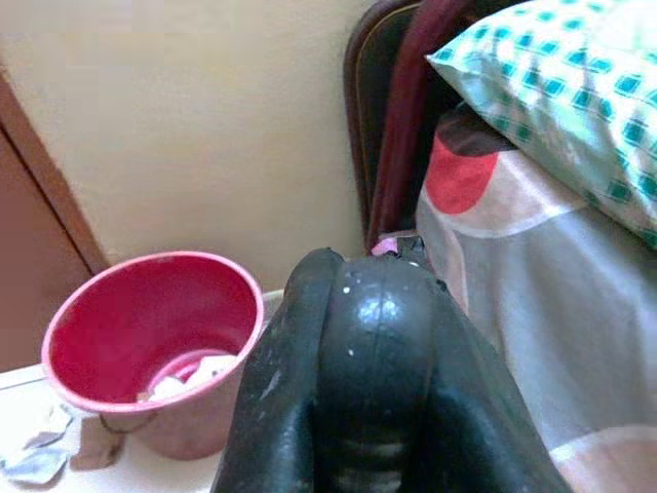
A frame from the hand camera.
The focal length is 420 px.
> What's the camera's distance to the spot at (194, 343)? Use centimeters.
Roughly 81.1 centimeters
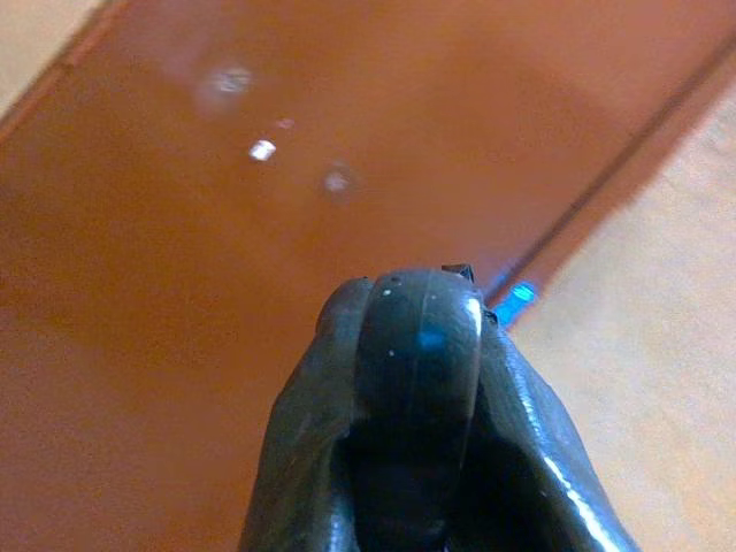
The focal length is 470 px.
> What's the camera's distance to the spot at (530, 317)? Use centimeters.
Roughly 64.3 centimeters
